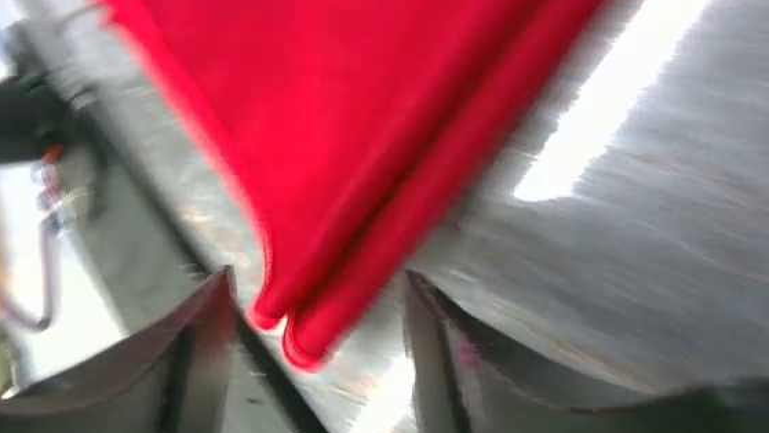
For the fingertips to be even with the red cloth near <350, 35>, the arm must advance 3 inches.
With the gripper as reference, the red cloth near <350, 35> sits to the right.
